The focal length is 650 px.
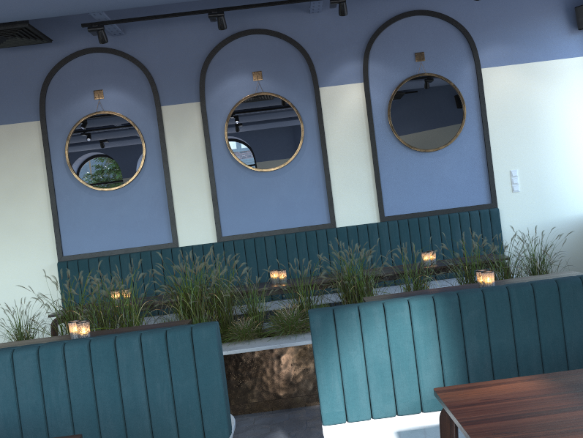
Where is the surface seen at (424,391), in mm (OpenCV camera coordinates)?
(579, 748, 2802)

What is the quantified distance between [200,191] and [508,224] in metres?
3.39

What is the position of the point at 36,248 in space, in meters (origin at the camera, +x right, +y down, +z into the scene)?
(-2.74, 0.32, 7.08)

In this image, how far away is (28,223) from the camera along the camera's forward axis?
7076 mm

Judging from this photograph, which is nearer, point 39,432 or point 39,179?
point 39,432

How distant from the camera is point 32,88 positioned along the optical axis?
23.2 feet

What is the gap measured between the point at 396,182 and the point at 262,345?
10.1ft

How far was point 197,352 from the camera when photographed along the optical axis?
2.80m

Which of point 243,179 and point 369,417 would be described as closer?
point 369,417

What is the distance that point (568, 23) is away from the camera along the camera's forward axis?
276 inches

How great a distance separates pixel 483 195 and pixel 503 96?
1.10 m

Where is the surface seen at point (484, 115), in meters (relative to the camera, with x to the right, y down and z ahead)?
(2.11, -1.13, 7.01)

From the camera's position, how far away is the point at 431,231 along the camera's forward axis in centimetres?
697

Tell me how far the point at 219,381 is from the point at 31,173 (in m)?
5.08

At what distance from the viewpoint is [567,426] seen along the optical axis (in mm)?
1656

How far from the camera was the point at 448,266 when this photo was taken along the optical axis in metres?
5.62

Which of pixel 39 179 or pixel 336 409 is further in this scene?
pixel 39 179

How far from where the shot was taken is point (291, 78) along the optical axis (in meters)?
7.04

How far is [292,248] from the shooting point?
6.98 metres

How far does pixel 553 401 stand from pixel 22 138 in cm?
651

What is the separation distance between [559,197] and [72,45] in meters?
5.54
